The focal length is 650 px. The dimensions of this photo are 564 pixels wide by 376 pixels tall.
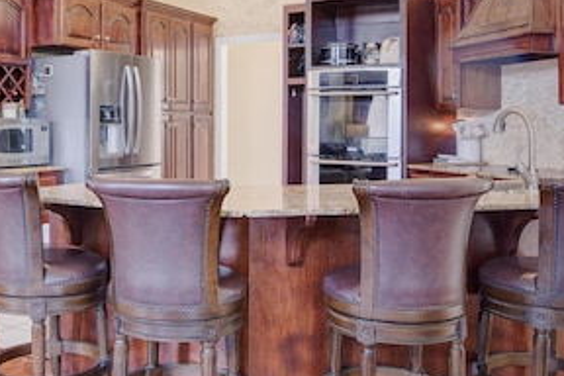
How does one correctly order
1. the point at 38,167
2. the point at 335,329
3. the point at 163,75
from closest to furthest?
the point at 335,329, the point at 38,167, the point at 163,75

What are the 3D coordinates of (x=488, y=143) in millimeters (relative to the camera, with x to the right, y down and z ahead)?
(1472, -352, 5201)

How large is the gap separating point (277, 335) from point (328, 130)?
273 centimetres

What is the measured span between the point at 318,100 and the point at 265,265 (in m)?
2.75

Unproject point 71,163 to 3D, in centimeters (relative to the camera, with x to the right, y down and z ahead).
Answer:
(-162, -18, 481)

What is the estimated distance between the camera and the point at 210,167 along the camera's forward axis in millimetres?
6688

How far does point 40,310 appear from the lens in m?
2.44

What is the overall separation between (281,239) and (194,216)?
61 centimetres

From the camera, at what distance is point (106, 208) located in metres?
2.23

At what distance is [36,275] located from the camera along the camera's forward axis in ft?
7.94

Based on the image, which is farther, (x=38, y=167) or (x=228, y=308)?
(x=38, y=167)

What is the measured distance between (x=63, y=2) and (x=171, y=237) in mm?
3183

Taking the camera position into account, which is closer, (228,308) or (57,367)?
(228,308)

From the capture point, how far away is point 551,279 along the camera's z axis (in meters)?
2.65

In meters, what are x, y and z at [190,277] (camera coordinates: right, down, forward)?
(-0.32, 0.30, 2.23)

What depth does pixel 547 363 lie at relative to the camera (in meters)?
2.75

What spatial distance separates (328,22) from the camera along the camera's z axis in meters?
5.46

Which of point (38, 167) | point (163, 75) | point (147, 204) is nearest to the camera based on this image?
point (147, 204)

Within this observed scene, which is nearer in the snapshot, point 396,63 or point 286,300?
point 286,300

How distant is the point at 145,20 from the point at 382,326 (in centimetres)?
404

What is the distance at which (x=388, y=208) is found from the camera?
7.49 feet

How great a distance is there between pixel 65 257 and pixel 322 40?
11.1ft

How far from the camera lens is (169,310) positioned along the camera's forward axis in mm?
2253
